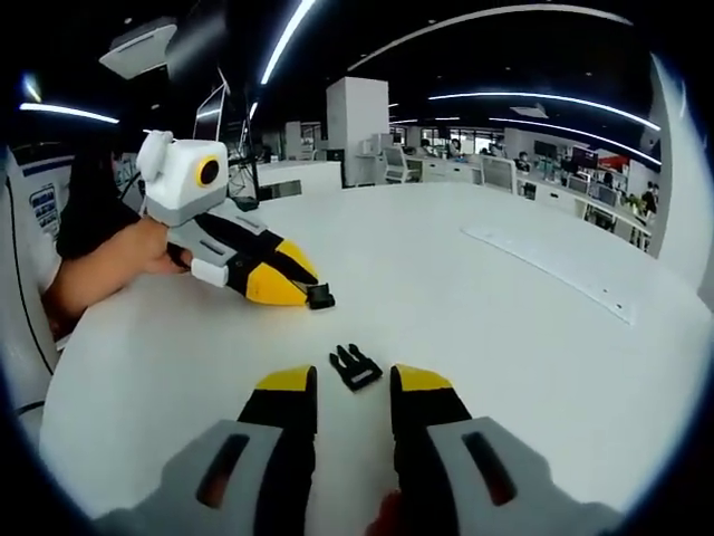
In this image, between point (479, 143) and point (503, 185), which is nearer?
point (503, 185)

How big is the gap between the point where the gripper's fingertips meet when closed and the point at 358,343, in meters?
0.028

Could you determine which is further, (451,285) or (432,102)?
(432,102)

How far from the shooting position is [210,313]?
18.1cm

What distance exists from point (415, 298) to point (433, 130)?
6121 millimetres

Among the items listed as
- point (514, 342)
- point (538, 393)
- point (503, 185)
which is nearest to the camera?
point (538, 393)

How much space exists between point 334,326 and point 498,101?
6.048m

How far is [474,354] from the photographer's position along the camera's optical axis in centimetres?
13.6

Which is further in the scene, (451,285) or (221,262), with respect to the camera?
(451,285)

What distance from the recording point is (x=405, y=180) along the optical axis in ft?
10.392

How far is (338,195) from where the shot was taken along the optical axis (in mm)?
581

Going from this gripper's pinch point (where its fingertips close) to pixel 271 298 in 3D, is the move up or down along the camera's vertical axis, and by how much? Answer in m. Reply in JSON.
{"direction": "up", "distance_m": 0.030}

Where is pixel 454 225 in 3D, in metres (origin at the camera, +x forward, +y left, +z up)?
(0.365, -0.163, 0.069)

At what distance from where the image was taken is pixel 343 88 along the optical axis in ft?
12.752

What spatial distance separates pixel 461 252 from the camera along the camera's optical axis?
0.271m

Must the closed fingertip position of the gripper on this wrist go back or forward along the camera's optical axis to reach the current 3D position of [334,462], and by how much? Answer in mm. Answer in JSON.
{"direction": "back", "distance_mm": 46}

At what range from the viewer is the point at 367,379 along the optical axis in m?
0.123

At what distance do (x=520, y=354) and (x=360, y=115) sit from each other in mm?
5144

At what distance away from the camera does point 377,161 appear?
12.479 feet

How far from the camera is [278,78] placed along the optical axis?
362.3cm

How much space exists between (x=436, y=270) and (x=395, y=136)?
446.1 centimetres

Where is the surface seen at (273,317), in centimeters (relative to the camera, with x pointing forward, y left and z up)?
(17.8, 6.6, -4.1)

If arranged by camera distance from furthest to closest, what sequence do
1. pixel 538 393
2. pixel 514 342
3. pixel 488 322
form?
pixel 488 322 > pixel 514 342 > pixel 538 393

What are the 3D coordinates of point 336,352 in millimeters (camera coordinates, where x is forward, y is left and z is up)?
(147, 13, -56)

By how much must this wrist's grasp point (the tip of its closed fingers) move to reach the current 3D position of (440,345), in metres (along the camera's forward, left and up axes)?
(0.019, -0.045, 0.002)

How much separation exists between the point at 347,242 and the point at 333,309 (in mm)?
136

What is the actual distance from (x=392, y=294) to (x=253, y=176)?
163.6 cm
